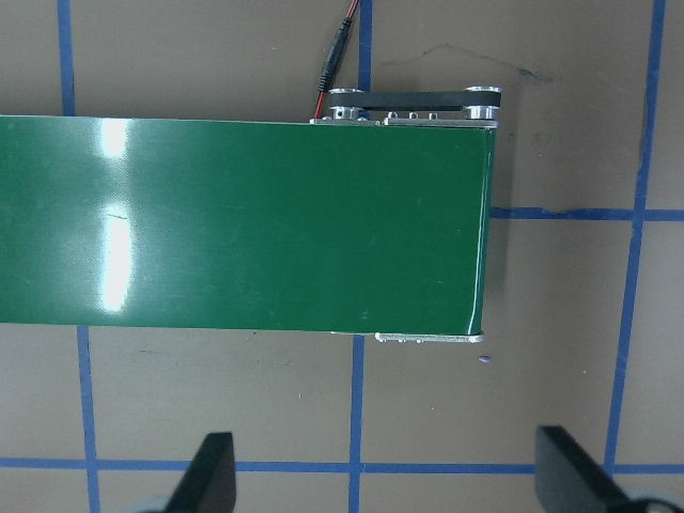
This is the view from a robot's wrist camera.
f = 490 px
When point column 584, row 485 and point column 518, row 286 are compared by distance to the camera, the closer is point column 584, row 485.
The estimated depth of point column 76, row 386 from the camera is 44.7 cm.
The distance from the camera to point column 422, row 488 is 46.7 cm.
